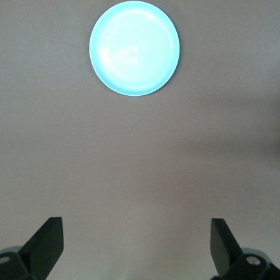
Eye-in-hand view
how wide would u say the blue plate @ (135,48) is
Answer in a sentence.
The real width of the blue plate @ (135,48) is roughly 19.0 cm.
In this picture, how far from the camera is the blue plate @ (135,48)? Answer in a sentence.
Relative to the camera, the blue plate @ (135,48) sits at a depth of 52.5 cm.
